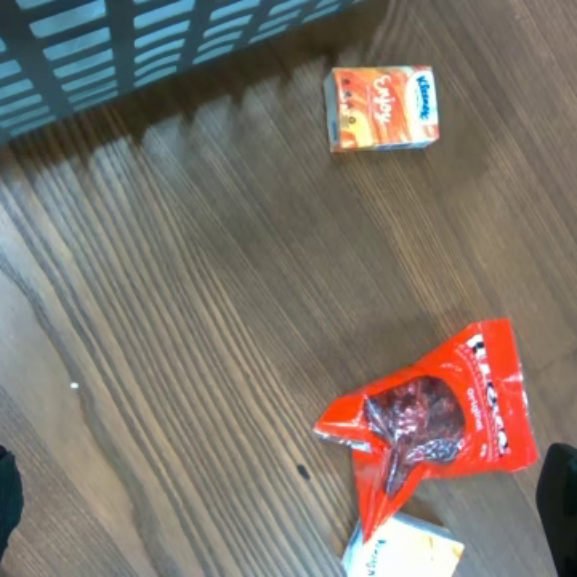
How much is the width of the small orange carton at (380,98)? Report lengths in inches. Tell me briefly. 2.1 inches wide.
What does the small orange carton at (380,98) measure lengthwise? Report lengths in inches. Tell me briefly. Around 3.0 inches, longest side.
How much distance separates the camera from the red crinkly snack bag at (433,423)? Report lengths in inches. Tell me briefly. Around 13.5 inches.
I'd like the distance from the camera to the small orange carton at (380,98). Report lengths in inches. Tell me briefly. 13.8 inches, roughly.
